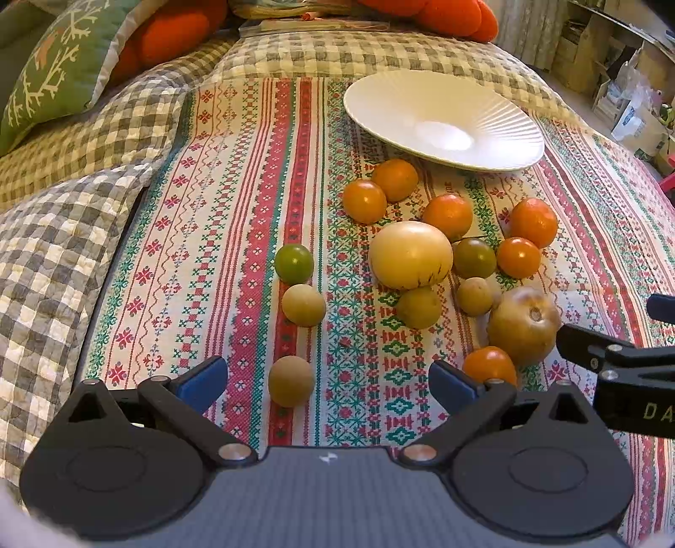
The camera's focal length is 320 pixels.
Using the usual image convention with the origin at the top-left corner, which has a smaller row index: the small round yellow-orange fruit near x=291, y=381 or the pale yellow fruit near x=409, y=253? the pale yellow fruit
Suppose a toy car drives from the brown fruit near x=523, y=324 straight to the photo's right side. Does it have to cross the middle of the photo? no
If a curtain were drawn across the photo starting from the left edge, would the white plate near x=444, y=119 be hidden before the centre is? no
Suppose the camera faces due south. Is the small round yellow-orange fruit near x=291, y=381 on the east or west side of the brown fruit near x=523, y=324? east
